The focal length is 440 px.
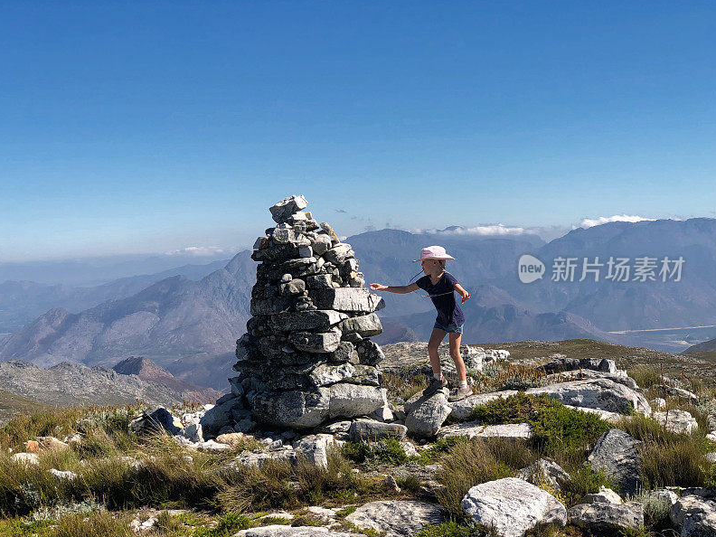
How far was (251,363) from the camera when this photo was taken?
1288 cm

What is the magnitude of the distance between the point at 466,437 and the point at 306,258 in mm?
5975

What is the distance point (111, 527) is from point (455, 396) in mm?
8325

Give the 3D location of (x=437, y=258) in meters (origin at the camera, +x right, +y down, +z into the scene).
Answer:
(1.92, -0.24, 10.83)

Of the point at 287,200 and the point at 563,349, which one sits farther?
the point at 563,349

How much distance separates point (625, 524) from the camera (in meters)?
5.57

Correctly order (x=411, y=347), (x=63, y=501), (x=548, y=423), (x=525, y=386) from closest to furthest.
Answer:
(x=63, y=501) < (x=548, y=423) < (x=525, y=386) < (x=411, y=347)

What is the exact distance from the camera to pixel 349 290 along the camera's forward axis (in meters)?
12.2

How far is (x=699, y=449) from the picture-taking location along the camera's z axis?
286 inches

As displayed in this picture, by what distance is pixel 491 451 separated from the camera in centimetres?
791

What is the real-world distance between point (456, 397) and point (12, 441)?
12.4 metres

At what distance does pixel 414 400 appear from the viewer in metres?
11.9

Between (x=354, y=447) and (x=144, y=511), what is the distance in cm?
390

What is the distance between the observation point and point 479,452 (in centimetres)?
746

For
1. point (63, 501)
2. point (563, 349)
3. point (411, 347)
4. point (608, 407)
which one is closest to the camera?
point (63, 501)

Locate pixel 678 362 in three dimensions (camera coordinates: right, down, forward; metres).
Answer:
(22.38, 6.64, 31.09)

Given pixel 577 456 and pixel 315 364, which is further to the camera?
pixel 315 364

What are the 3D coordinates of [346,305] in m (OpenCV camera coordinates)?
(-0.31, 1.00, 11.94)

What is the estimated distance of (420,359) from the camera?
25159 millimetres

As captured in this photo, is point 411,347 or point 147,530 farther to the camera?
point 411,347

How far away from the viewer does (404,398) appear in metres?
13.6

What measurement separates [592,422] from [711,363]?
1163 inches

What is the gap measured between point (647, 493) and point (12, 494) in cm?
1039
